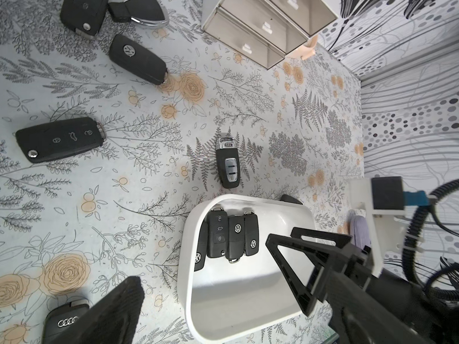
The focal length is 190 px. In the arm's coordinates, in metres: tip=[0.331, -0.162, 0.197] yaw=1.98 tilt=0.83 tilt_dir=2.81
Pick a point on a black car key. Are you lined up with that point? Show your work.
Black car key: pixel (61, 139)
Going straight down, the gripper lands at: (143, 229)
Offset right in the image ≈ -0.084 m
Offset up in the image ≈ 0.093 m
Image right, in the arm's axes = (cos(yaw), sin(yaw)) = (cos(1.98), sin(1.98)) = (-0.398, 0.917)
Image up, in the arm's axes = (-sin(yaw), cos(yaw)) = (-0.917, -0.398)
Move = offset right × image right + offset up × image up = -0.084 × (-0.398, 0.917) + 0.093 × (-0.917, -0.398) = (-0.052, -0.114) m
New position = tip + move = (0.331, -0.162) + (-0.052, -0.114) = (0.279, -0.276) m
Distance to move = √((-0.052)² + (-0.114)²) = 0.125 m
Lined up (within 0.02 m)? 0.125 ≥ 0.02, so no
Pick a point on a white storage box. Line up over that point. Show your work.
White storage box: pixel (237, 297)
Going straight down, the gripper lands at: (143, 229)
Offset right in the image ≈ 0.147 m
Offset up in the image ≈ -0.116 m
Image right, in the arm's axes = (cos(yaw), sin(yaw)) = (cos(1.98), sin(1.98)) = (-0.398, 0.917)
Image up, in the arm's axes = (-sin(yaw), cos(yaw)) = (-0.917, -0.398)
Move = offset right × image right + offset up × image up = 0.147 × (-0.398, 0.917) + (-0.116) × (-0.917, -0.398) = (0.048, 0.181) m
New position = tip + move = (0.331, -0.162) + (0.048, 0.181) = (0.379, 0.019) m
Distance to move = √(0.048² + 0.181²) = 0.187 m
Lined up to begin with (within 0.02 m)? 0.187 ≥ 0.02, so no
